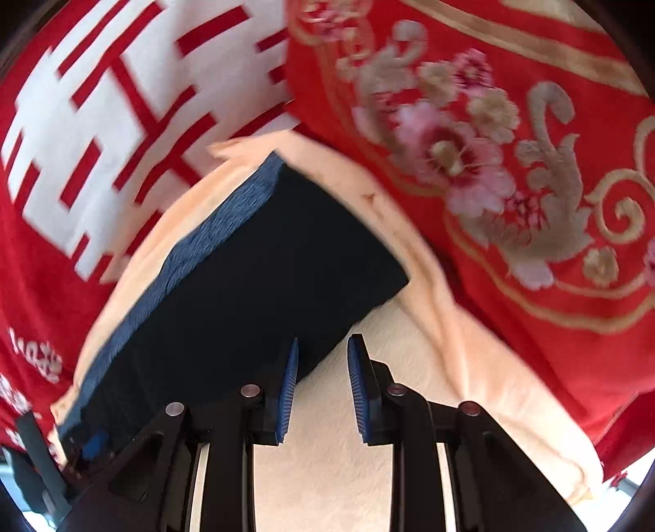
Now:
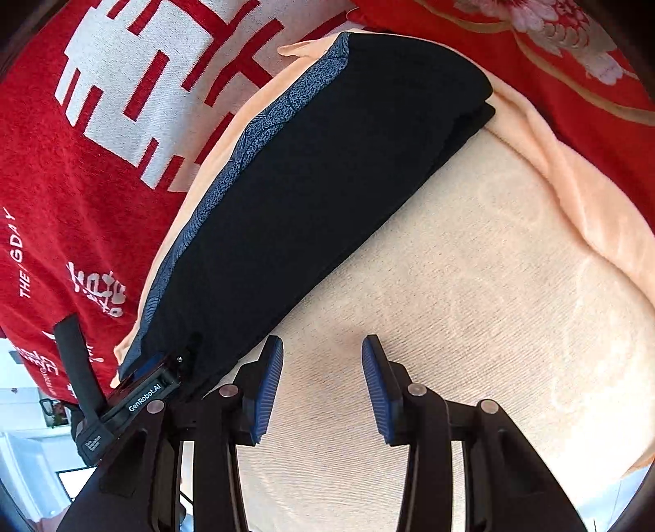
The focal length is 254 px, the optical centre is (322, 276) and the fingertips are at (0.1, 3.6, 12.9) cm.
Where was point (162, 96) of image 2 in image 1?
[95, 188]
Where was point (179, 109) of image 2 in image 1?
[109, 205]
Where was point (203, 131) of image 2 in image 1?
[132, 225]
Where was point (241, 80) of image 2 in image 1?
[171, 177]
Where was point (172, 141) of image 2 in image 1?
[104, 235]
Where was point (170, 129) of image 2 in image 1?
[101, 224]
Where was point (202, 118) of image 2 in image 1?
[132, 214]
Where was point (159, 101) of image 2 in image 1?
[92, 193]
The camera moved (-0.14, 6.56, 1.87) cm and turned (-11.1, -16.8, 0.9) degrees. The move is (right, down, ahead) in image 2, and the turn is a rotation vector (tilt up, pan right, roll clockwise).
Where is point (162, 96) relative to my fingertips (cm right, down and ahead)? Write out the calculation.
In image 1: (95, 188)
Lens distortion: too large to triangulate
Estimated depth ≈ 15.5 cm
Right of the camera ≈ -15.1 cm
Down from the camera ≈ -17.0 cm
Offset = (right, down, depth) − fingertips = (-15.1, -17.0, 15.5) − (0.1, 3.6, 12.9) = (-15.2, -20.6, 2.6) cm
Would the fingertips close on that exact spot? no
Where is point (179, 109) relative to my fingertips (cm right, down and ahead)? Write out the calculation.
In image 1: (109, 205)
Lens distortion: too large to triangulate
Estimated depth ≈ 17.6 cm
Right of the camera ≈ -14.0 cm
Down from the camera ≈ -16.2 cm
Offset = (right, down, depth) − fingertips = (-14.0, -16.2, 17.6) − (0.1, 3.6, 12.9) = (-14.1, -19.8, 4.7) cm
Would the fingertips close on that exact spot? no
